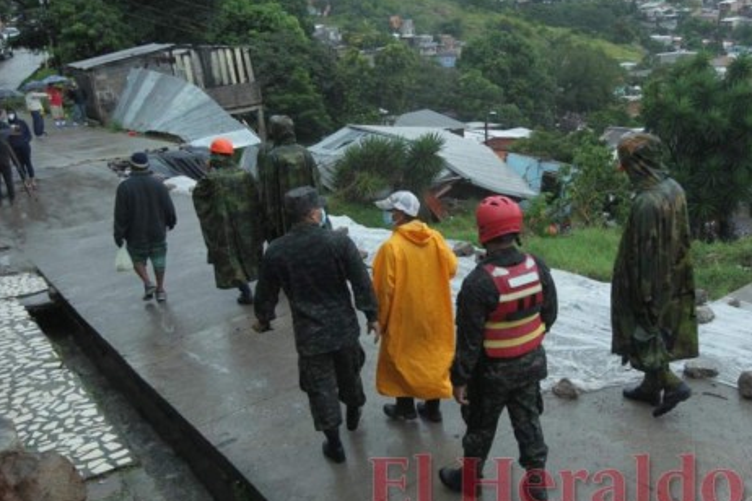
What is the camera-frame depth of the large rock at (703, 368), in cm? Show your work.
Opposite edges: (683, 369), (718, 368)
True size parallel to the image plane ~ 22.4 cm
Size in the image = sqrt((718 - 683)**2 + (369 - 368)**2) = 35 px
Focal length ~ 700 px
Distance from the camera = focal length * true size / size in the image = 700 * 22.4 / 35 = 448.0 cm
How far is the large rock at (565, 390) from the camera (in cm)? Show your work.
Opposite edges: (551, 389), (579, 389)
True size parallel to the image plane ~ 17.2 cm
Size in the image = 579 - 551 = 28 px
Distance from the camera = focal length * true size / size in the image = 700 * 17.2 / 28 = 430.0 cm
